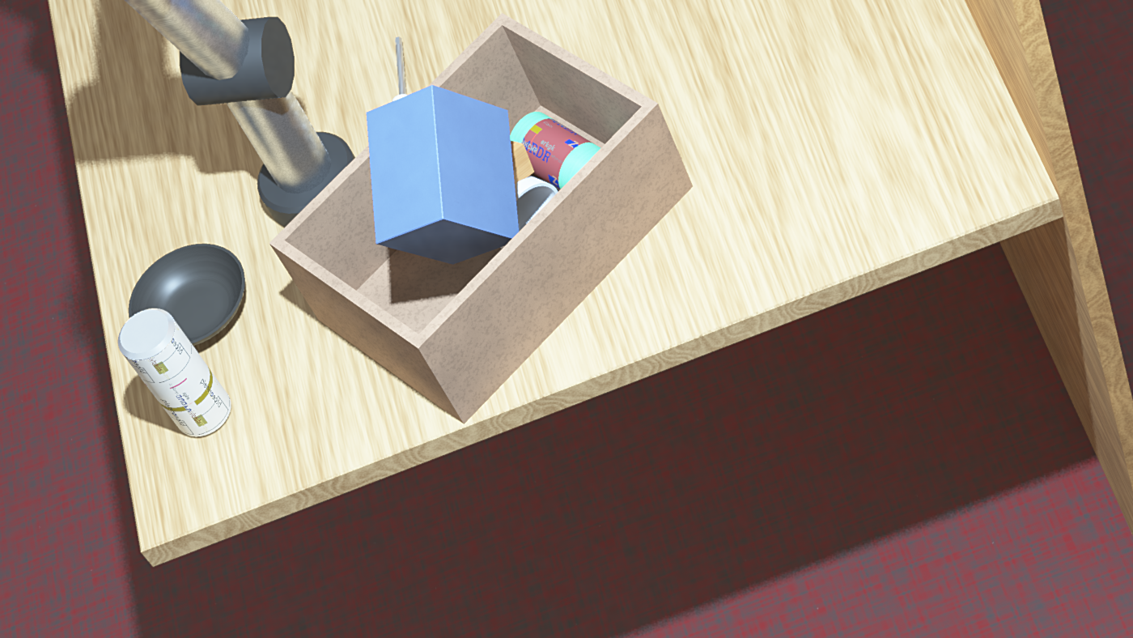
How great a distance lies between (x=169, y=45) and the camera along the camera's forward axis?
2712mm

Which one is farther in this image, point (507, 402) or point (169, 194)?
point (169, 194)

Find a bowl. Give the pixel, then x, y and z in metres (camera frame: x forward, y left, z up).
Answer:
[193,289], at (2.512, 0.347, 0.027)

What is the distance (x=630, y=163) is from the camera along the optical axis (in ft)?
7.648

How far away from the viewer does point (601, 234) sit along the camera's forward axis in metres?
2.349

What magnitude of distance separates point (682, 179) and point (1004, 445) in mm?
729

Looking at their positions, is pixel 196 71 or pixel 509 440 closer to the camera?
pixel 196 71

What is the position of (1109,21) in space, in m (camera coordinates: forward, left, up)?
(3.251, -0.653, 0.358)

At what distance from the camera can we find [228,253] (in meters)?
2.491

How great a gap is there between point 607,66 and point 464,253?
28.7 centimetres

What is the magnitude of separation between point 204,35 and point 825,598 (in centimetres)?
101.8

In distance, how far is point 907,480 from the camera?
2.972 meters

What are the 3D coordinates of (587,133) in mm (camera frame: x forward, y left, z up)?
(2478, -20, 170)

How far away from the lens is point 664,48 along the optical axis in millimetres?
2516

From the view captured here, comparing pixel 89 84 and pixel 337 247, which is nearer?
pixel 337 247

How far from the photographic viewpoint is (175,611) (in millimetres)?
3162

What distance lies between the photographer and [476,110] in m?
2.317

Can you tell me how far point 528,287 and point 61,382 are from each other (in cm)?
126.5
